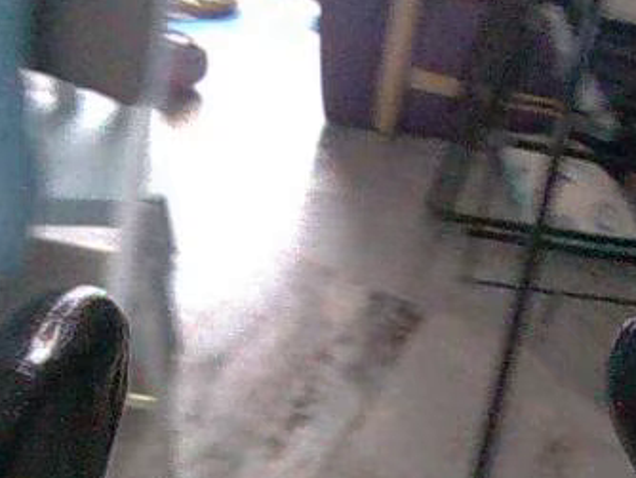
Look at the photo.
* **depth reading for the point at (67, 27):** 57.0 centimetres
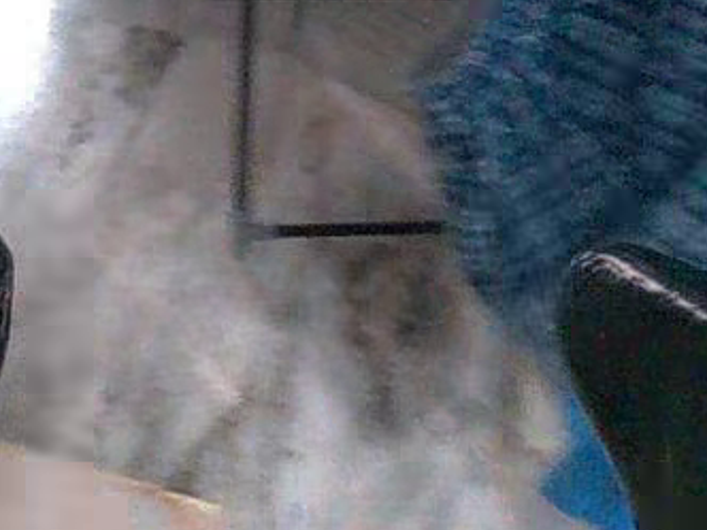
* **depth reading for the point at (152, 284):** 103.7 centimetres
